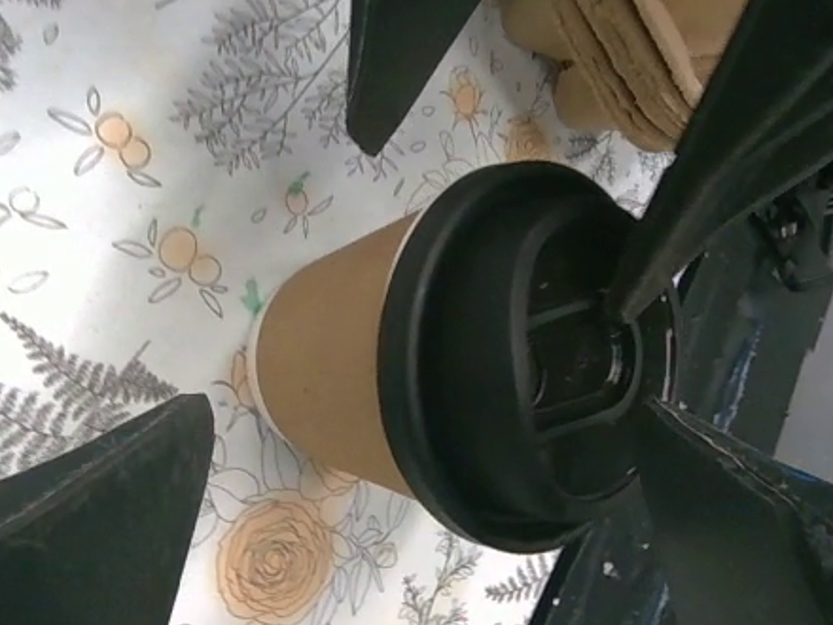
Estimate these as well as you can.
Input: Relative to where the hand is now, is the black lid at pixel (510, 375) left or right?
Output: Right
